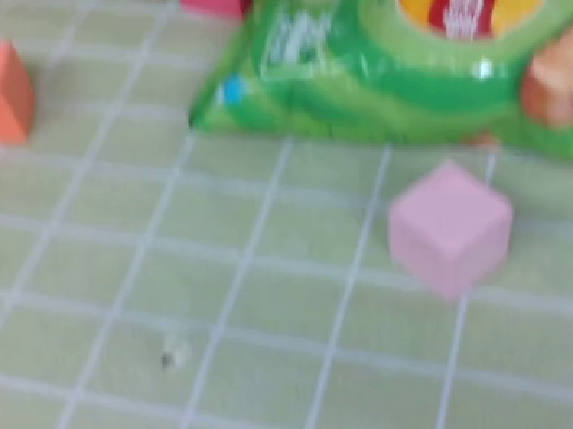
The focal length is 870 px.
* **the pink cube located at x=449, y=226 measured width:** 51 millimetres
